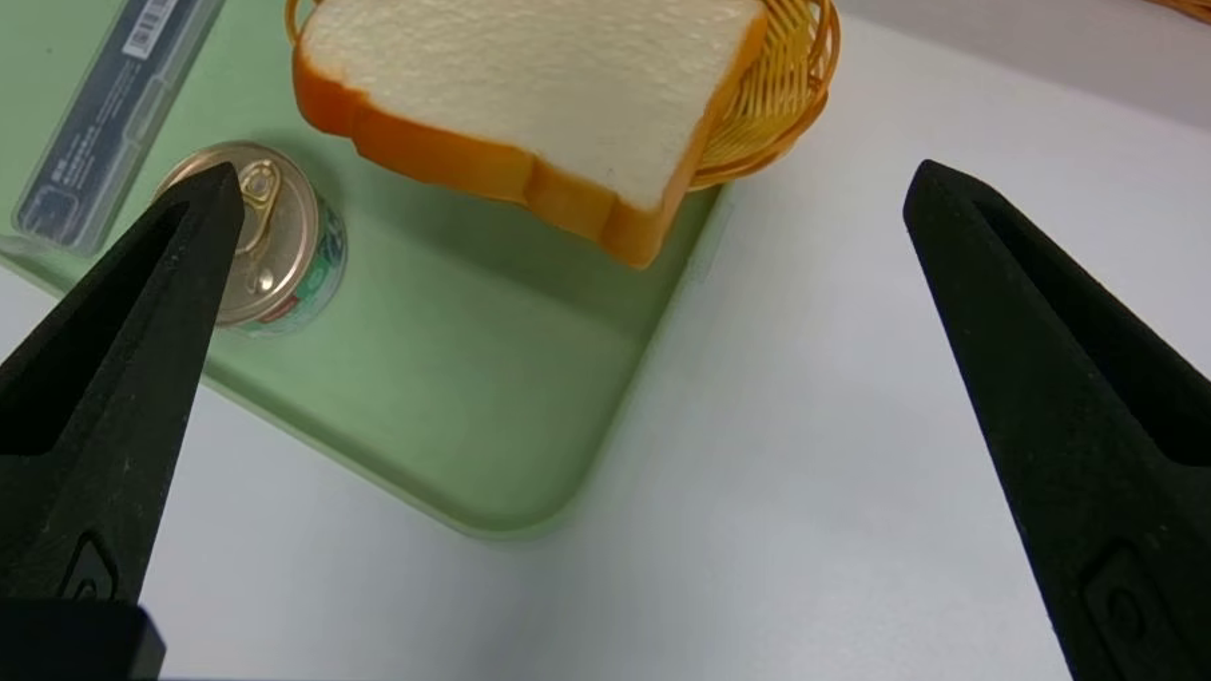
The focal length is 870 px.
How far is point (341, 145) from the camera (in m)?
0.339
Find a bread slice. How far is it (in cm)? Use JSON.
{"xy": [529, 62], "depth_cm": 25.8}
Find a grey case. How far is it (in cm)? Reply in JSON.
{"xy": [118, 102], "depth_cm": 34.6}
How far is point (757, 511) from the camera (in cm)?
27.6
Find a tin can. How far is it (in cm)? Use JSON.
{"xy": [282, 241], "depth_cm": 29.4}
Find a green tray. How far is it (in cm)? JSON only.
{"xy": [463, 369], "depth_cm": 30.6}
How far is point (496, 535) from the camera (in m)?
0.282
